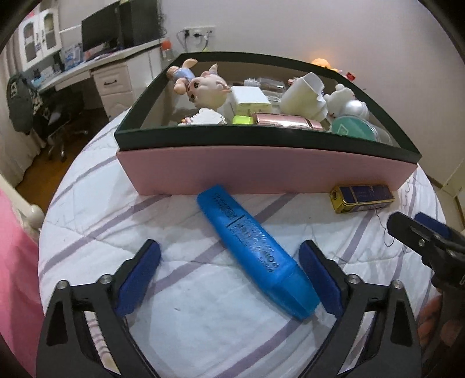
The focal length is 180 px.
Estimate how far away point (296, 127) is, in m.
0.090
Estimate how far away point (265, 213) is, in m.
0.124
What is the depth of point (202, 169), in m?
0.110
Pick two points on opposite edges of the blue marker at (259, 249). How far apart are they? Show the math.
Actual size: about 2.4 cm
Edges: (242, 266), (272, 237)
Size in the image = sqrt((272 - 242)^2 + (266 - 237)^2) = 42 px
